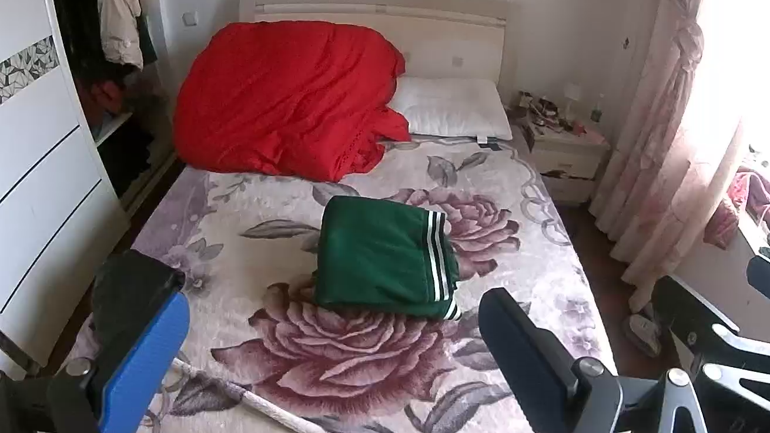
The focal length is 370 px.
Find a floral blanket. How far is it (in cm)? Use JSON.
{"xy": [345, 373], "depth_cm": 61.9}
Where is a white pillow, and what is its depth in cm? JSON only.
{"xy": [451, 110], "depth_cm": 141.1}
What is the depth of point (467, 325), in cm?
70.1
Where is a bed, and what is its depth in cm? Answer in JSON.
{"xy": [552, 291], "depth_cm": 75.9}
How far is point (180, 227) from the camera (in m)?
0.948
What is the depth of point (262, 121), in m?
1.153
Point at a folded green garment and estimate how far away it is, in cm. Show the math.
Pixel: (378, 255)
Opposite edges: (318, 249), (458, 264)
Size in pixels = sqrt((458 - 318)^2 + (264 - 249)^2) = 141 px
Real size ≈ 31.1 cm
Distance = focal length * real size / size in pixels = 370 * 31.1 / 141 = 81.6 cm
